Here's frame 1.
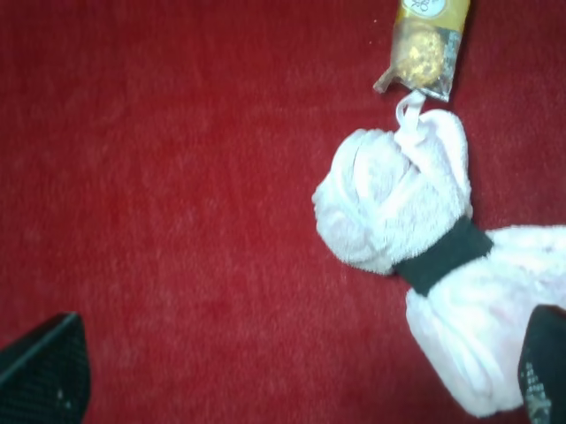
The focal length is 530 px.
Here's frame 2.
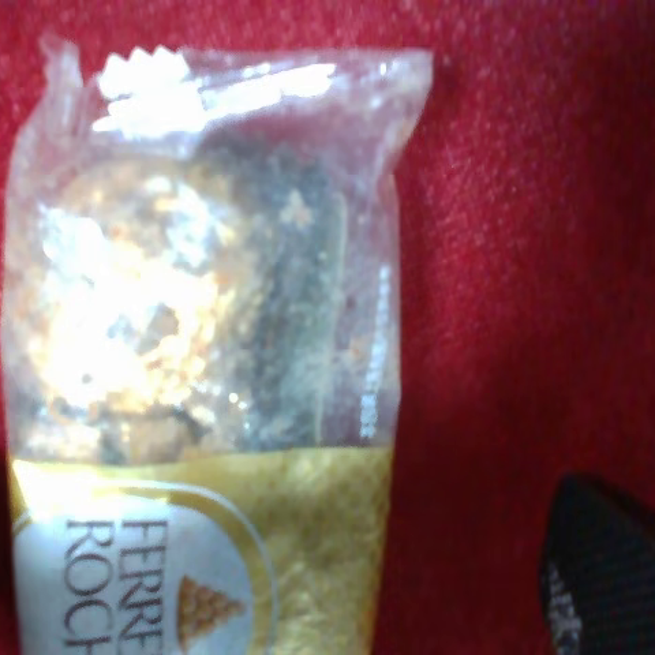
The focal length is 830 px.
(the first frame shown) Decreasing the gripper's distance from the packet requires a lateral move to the right.
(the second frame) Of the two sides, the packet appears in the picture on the left.
